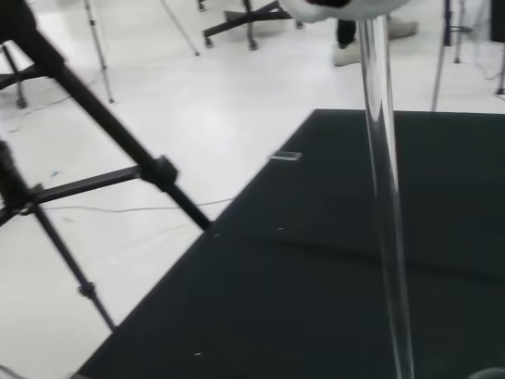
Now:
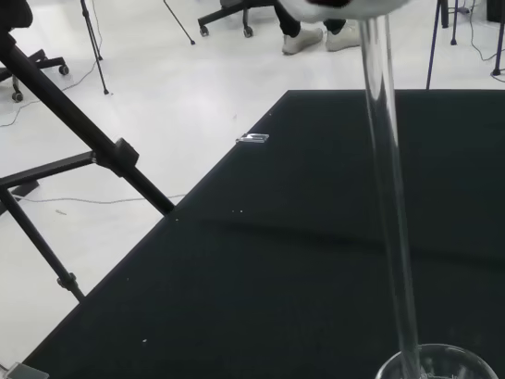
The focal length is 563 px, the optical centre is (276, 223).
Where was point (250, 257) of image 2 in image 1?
[294, 273]
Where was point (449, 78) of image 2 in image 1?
[453, 96]
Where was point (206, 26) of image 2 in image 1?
[211, 38]
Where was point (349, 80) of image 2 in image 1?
[354, 98]
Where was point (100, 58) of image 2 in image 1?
[105, 67]
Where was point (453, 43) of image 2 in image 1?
[456, 61]
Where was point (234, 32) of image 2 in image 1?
[238, 45]
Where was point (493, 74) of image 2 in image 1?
[497, 93]
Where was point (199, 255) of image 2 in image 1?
[243, 270]
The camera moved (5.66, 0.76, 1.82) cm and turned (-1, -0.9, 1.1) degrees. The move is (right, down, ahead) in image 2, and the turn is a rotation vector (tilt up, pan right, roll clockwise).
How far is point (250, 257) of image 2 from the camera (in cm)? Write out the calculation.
In image 1: (294, 273)
Lens distortion: small
Without the rotation = (294, 273) rotated by (1, 0.9, -1.1) degrees = (304, 263)
Shift in x = 304 − 250 = 54 px
Pixels from centre = 304 − 276 = 28 px
Depth = (focal length × move right − pixels from centre × move ahead) ÷ shift = (563 × 5.66 − 28 × 1.82) ÷ 54 = (3186.58 − 50.96) ÷ 54 = 3135.62 ÷ 54 = 58.1 cm
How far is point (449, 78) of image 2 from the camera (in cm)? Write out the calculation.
In image 1: (453, 96)
Lens distortion: small
Without the rotation = (453, 96) rotated by (1, 0.9, -1.1) degrees = (461, 81)
Shift in x = 461 − 449 = 12 px
Pixels from centre = 461 − 276 = 185 px
Depth = (focal length × move right − pixels from centre × move ahead) ÷ shift = (563 × 5.66 − 185 × 1.82) ÷ 12 = (3186.58 − 336.7) ÷ 12 = 2849.88 ÷ 12 = 237.5 cm
